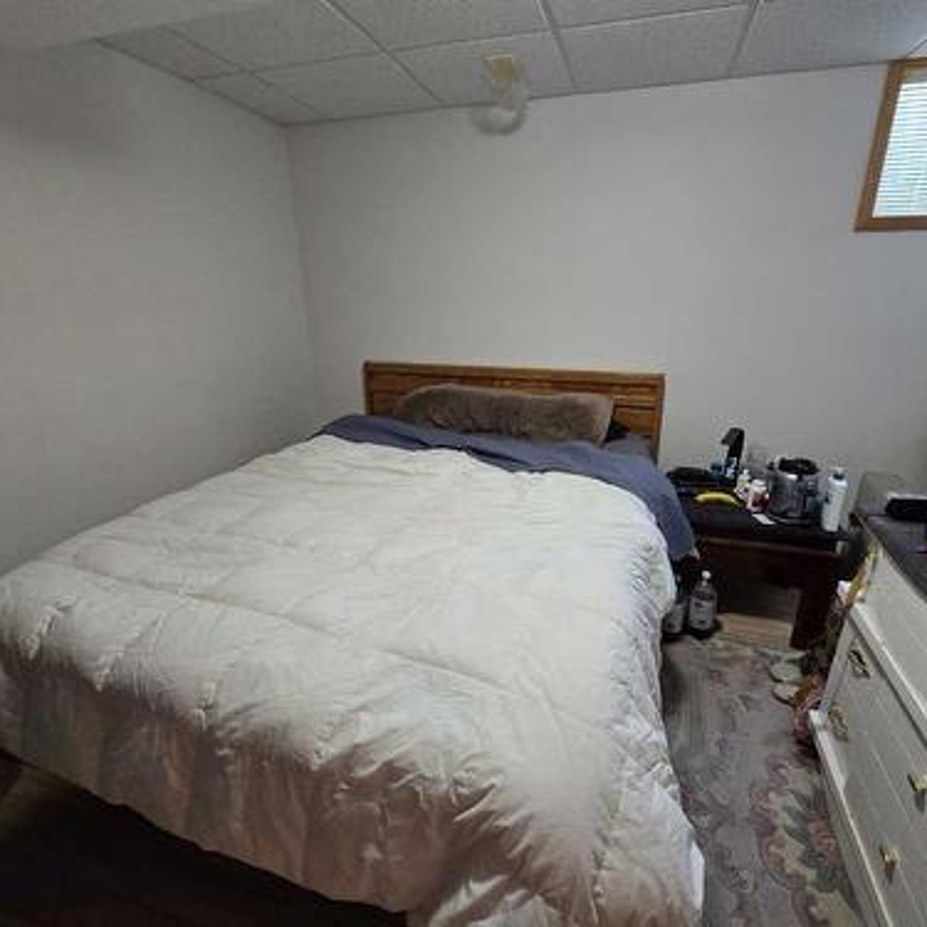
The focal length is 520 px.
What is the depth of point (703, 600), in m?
2.115
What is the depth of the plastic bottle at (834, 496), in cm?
197.9
